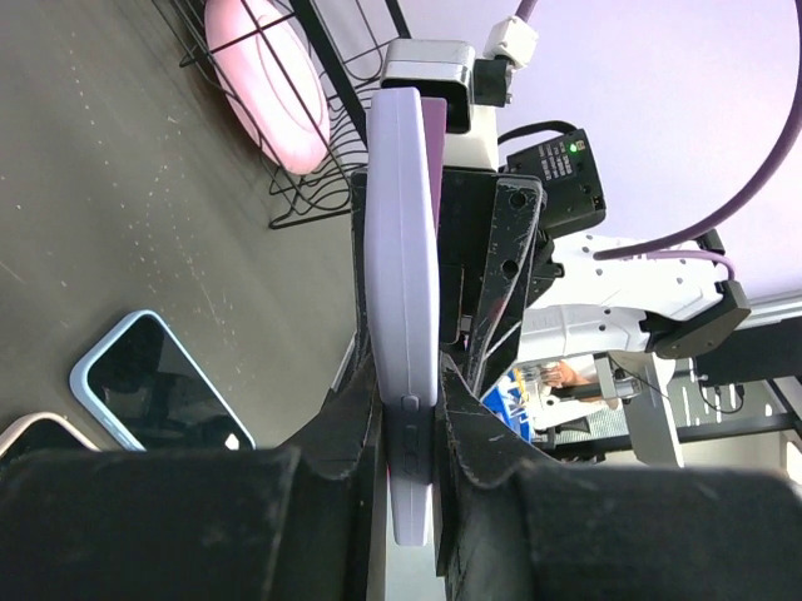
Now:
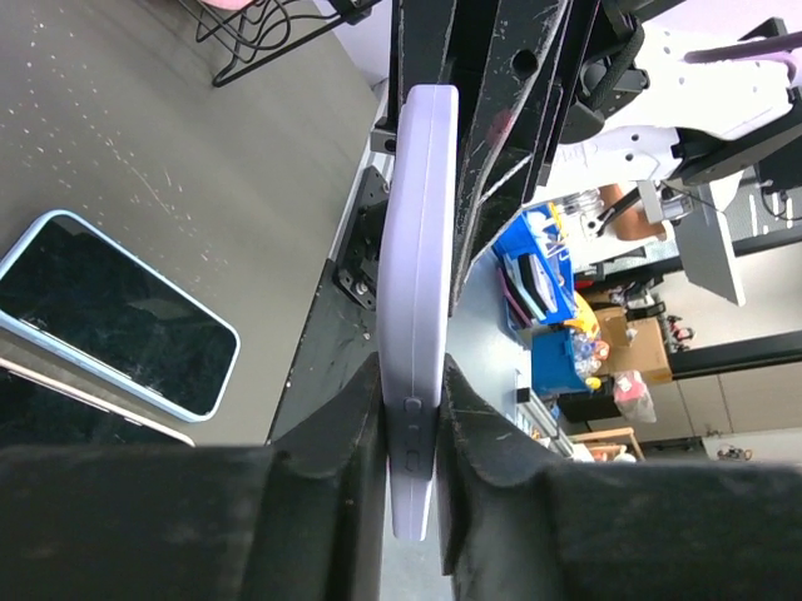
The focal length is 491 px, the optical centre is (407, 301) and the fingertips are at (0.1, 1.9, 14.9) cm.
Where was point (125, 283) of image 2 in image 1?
[180, 380]
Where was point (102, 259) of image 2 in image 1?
[166, 357]
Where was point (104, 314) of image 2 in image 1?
[159, 406]
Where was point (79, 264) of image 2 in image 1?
[150, 358]
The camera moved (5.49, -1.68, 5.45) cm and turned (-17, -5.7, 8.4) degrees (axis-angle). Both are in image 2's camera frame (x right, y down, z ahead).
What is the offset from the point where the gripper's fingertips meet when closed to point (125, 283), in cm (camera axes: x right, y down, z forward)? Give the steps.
In image 1: (180, 380)
Lens distortion: small
With the camera's turn undone = (180, 380) rotated by (17, 5.7, -8.4) degrees = (242, 261)
Shift in x = 242 - 125 = 117 px
Pixels from centre = 242 - 407 = -165 px
Depth = (focal length * move right - pixels from centre * move ahead) / shift = (491 * 5.49 - (-165) * 5.45) / 117 = (2695.59 - (-899.25)) / 117 = 3594.84 / 117 = 30.7 cm
Right of the camera ~ -17.8 cm
Down from the camera ~ -1.1 cm
Offset = (right, down, depth) - fingertips = (-17.8, -1.1, 30.7) - (0.1, 1.9, 14.9) = (-17.9, -3.0, 15.8) cm
If I closed now, would that point be between the fingertips? no
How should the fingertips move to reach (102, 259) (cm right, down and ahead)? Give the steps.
In image 1: (166, 357)
Lens distortion: small
With the camera's turn undone = (166, 357) rotated by (17, 5.7, -8.4) degrees = (224, 241)
Shift in x = 224 - 102 = 122 px
Pixels from centre = 224 - 407 = -183 px
Depth = (focal length * move right - pixels from centre * move ahead) / shift = (491 * 5.49 - (-183) * 5.45) / 122 = (2695.59 - (-997.35)) / 122 = 3692.94 / 122 = 30.3 cm
Right of the camera ~ -19.1 cm
Down from the camera ~ -2.6 cm
Offset = (right, down, depth) - fingertips = (-19.1, -2.6, 30.3) - (0.1, 1.9, 14.9) = (-19.2, -4.5, 15.4) cm
If I closed now, would that point be between the fingertips? no
